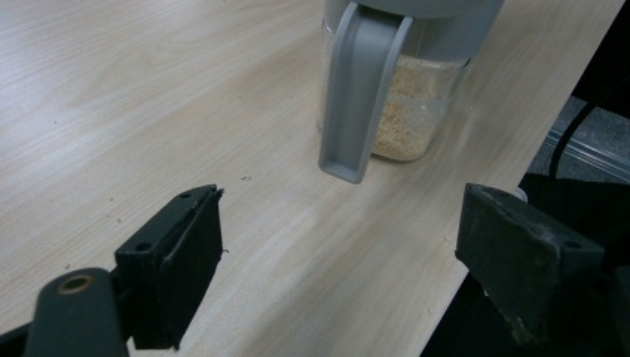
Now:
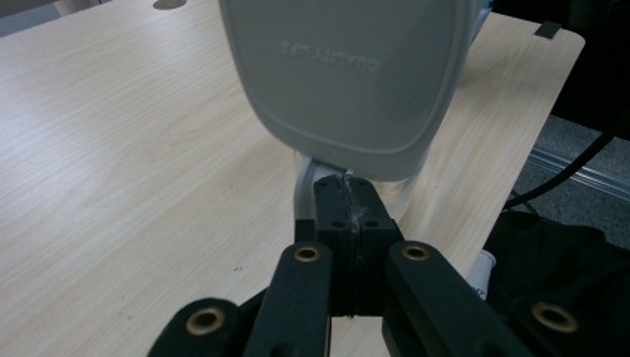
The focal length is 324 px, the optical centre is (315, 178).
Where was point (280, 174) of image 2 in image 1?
[295, 88]
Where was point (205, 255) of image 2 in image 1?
[209, 162]
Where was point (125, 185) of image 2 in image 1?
[118, 88]
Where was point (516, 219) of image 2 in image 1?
[537, 178]
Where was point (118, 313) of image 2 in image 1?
[106, 215]
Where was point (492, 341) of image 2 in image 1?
on the gripper
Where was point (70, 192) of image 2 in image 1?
[53, 92]
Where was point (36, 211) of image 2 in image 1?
[12, 108]
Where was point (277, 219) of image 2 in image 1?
[292, 131]
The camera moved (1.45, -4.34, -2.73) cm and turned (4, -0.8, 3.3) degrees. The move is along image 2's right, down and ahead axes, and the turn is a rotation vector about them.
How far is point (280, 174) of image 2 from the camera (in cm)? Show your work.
In image 1: (295, 88)
Lens distortion: small
With the camera's turn undone = (295, 88) rotated by (-4, 0.8, -3.3) degrees = (295, 113)
Parallax in y = 113 − 174 = -61 px
Pixels from centre = 113 − 178 = -65 px
Depth = (focal length × move down − pixels from centre × move ahead) / parallax = (324 × (-4.34) − (-65) × (-2.73)) / (-61) = (-1406.16 − 177.45) / (-61) = -1583.61 / (-61) = 26.0 cm
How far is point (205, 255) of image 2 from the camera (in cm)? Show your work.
In image 1: (209, 162)
Lens distortion: small
With the camera's turn undone = (209, 162) rotated by (-4, 0.8, -3.3) degrees = (214, 191)
Parallax in y = 191 − 255 = -64 px
Pixels from centre = 191 − 178 = 13 px
Depth = (focal length × move down − pixels from centre × move ahead) / parallax = (324 × (-4.34) − 13 × (-2.73)) / (-64) = (-1406.16 − (-35.49)) / (-64) = -1370.67 / (-64) = 21.4 cm
